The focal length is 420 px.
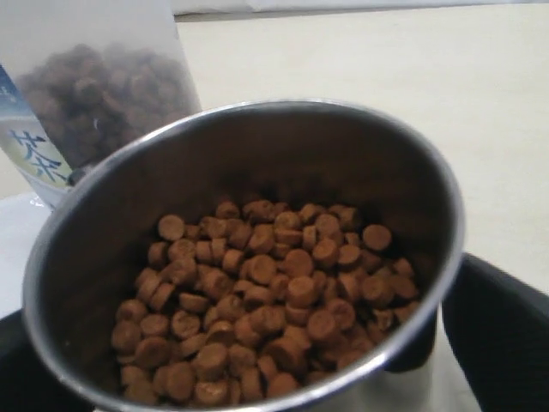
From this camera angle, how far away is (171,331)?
0.333ft

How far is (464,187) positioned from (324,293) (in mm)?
117

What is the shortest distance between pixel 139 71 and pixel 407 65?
20.9 cm

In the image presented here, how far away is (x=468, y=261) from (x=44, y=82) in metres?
0.126

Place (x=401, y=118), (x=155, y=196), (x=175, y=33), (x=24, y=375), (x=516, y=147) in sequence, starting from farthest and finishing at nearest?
1. (x=401, y=118)
2. (x=516, y=147)
3. (x=175, y=33)
4. (x=155, y=196)
5. (x=24, y=375)

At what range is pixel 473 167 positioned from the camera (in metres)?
0.196

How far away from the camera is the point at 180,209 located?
0.417ft

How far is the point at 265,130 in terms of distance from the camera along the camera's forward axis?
0.399ft

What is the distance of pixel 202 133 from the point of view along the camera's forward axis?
12.1cm

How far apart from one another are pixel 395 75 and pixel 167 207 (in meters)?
0.210

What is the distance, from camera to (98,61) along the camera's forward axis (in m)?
0.125

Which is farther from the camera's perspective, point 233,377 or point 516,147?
point 516,147

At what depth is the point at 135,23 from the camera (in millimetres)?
130

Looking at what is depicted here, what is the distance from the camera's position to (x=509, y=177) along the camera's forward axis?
187mm

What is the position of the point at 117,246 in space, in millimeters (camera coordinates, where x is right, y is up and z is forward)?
(-42, -16, 114)

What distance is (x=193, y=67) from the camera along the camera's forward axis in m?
0.361

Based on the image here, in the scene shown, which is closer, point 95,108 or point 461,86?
point 95,108

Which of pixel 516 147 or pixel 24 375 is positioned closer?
pixel 24 375

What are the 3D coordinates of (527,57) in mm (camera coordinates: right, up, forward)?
(160, 83, 269)

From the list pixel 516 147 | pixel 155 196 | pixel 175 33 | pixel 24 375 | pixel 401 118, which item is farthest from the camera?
pixel 401 118

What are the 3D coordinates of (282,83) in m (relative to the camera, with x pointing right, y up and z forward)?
(0.006, 0.075, 0.303)

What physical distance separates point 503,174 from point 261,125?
126 millimetres
